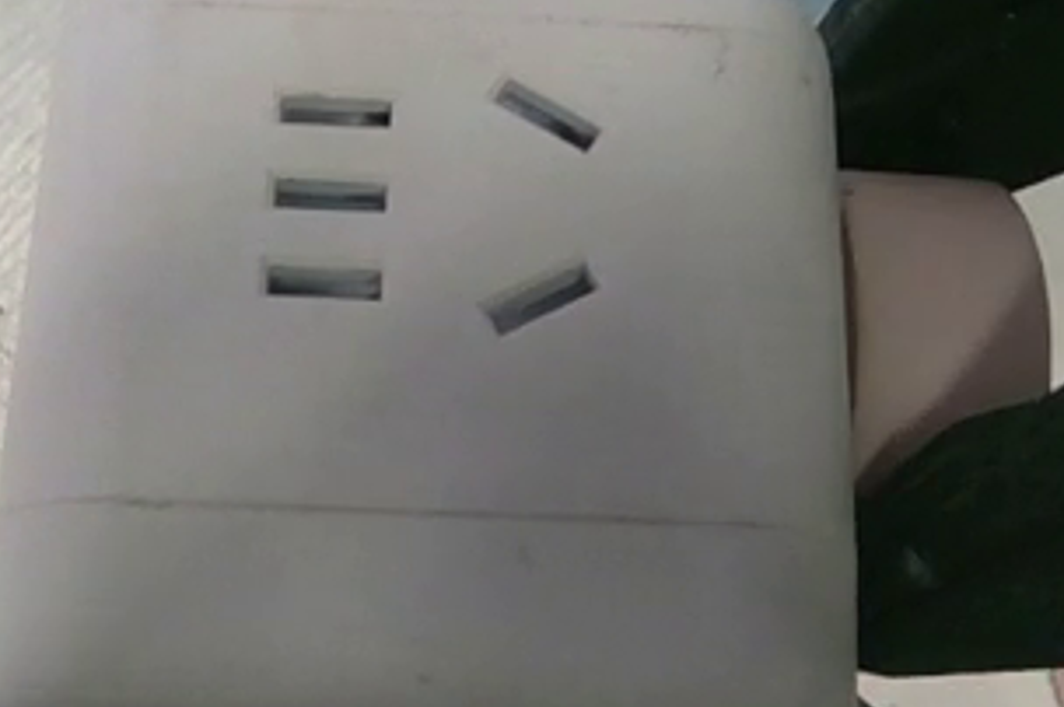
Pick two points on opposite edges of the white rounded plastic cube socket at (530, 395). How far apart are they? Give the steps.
Physical span ≈ 5.4 cm
Edge pixels: (14, 386), (843, 402)
Span in the image = √((843 - 14)² + (402 - 386)²) = 829 px
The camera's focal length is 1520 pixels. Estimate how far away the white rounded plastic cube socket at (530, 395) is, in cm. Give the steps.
Depth = focal length × physical span / span in the image = 1520 × 5.4 / 829 = 9.9 cm
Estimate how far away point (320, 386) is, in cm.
9.6
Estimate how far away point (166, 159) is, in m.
0.100
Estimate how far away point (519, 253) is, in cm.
10.0
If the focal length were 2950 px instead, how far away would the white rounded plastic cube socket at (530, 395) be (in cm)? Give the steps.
Depth = focal length × physical span / span in the image = 2950 × 5.4 / 829 = 19.2 cm
